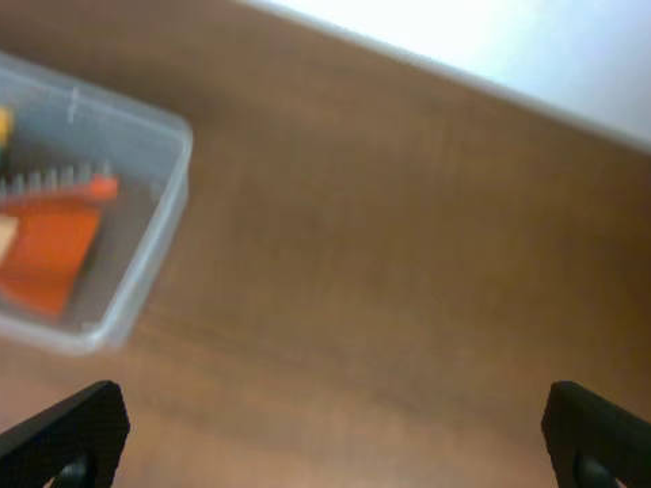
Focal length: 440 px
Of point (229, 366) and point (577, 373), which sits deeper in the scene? Point (577, 373) is farther.
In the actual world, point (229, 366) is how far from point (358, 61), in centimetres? It's about 38.9cm.
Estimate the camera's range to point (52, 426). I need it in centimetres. The camera is 7.2cm from point (52, 426).
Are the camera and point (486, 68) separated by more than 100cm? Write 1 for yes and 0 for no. 0
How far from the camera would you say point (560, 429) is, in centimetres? 8.9cm, roughly.
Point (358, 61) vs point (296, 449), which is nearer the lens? Point (296, 449) is closer to the camera.
